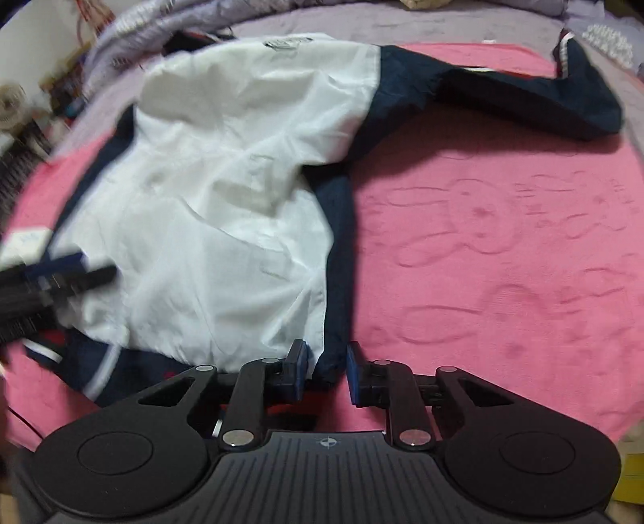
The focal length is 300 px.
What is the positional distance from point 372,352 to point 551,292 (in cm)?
11.4

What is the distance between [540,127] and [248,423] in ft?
1.019

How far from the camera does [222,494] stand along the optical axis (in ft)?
0.128

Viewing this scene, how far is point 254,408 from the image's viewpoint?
0.066 meters

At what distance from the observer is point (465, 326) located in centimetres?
14.6

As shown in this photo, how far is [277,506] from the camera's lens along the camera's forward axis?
0.125 ft

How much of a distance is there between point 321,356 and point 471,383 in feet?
0.225

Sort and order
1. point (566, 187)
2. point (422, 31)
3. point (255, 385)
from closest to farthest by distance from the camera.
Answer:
point (255, 385)
point (566, 187)
point (422, 31)

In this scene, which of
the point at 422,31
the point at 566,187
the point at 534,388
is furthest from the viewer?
the point at 422,31

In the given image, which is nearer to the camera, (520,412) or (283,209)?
(520,412)

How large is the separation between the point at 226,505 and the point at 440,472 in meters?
0.040

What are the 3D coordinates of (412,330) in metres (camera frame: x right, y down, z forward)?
(0.044, 0.027, 0.153)

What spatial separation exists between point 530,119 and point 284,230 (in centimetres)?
24.1

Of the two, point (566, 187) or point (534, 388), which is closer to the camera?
point (534, 388)

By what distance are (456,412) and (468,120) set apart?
25.6cm

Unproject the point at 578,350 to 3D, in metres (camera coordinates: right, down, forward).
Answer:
(0.141, 0.040, 0.121)

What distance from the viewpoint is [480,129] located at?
0.706 feet

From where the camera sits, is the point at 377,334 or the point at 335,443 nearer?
the point at 335,443

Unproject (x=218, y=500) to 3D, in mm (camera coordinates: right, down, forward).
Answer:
(-18, 37, 37)

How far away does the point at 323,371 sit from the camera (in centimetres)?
13.0

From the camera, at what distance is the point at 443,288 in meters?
0.160

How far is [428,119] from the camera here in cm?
23.6

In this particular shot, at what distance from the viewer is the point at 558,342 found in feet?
0.419
